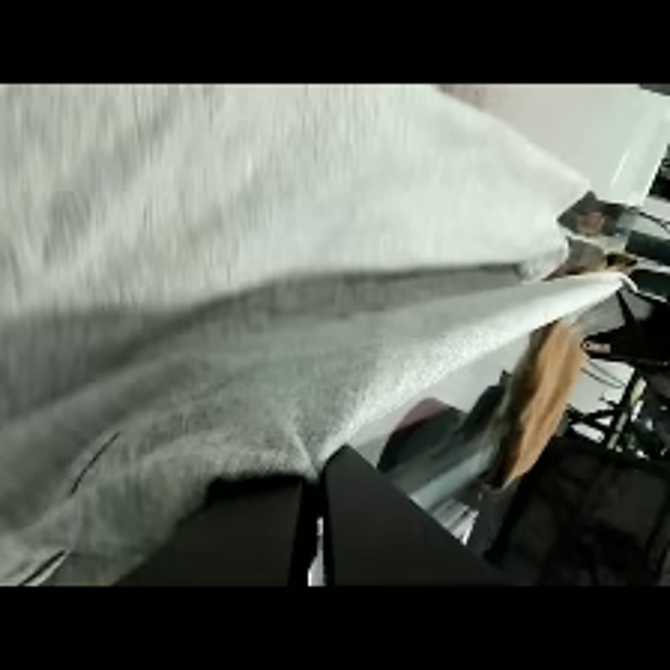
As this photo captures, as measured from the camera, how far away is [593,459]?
1.589 metres

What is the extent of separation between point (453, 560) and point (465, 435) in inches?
27.86

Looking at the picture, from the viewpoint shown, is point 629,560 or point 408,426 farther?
point 629,560

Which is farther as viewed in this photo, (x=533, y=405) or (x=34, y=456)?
(x=533, y=405)

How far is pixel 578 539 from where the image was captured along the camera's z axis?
1.583 meters

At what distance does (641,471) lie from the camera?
1.513m

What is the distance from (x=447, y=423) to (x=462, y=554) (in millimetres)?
636

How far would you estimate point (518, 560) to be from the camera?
1680 mm

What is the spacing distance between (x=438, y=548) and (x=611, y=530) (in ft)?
5.214

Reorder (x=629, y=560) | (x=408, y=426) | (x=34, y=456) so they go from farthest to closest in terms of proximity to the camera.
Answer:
1. (x=629, y=560)
2. (x=408, y=426)
3. (x=34, y=456)

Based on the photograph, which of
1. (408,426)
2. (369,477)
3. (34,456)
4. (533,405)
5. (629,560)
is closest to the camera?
(369,477)

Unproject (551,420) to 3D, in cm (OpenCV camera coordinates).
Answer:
(33.6, 10.4, 100.9)

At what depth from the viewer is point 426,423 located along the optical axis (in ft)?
2.272

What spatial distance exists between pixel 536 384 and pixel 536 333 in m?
0.075

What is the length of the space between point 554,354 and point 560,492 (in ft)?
2.744

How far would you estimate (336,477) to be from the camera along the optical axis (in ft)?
0.471

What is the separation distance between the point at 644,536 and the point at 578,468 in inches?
7.74

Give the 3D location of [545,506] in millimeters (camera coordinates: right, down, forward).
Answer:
(536, 369, 1648)

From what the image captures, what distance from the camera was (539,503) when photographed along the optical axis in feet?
5.443

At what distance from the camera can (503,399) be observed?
872mm

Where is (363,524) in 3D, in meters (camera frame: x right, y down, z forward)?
(0.009, 0.031, 0.125)

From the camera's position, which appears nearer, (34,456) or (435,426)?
(34,456)

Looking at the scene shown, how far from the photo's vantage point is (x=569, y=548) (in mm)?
1595
